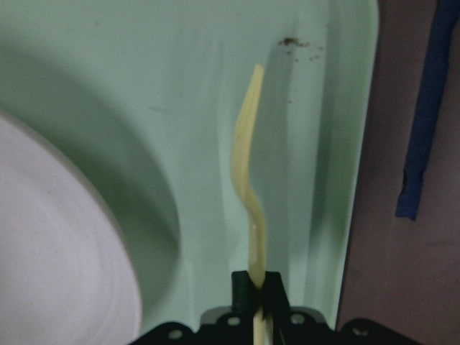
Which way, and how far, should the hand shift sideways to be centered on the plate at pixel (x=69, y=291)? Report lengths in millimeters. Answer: left 99
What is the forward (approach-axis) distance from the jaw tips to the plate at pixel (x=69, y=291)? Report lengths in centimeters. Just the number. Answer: 1.5
